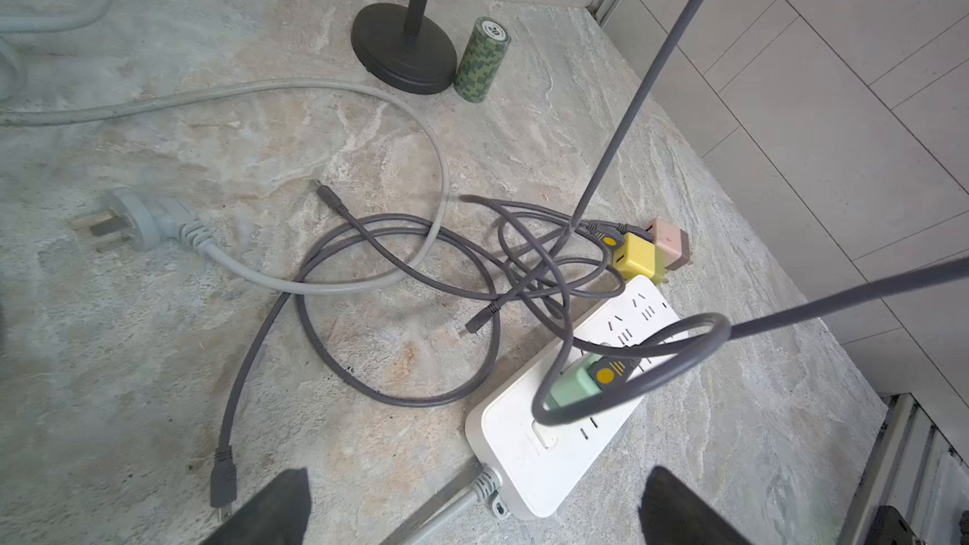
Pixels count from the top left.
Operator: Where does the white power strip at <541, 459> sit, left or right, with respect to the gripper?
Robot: Right, I think.
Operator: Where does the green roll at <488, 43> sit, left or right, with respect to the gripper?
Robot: Right, I think.
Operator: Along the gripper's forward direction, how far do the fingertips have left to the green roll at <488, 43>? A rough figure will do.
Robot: 353 millimeters or so.
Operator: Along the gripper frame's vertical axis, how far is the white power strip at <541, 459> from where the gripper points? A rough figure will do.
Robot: Move 120 millimeters down.
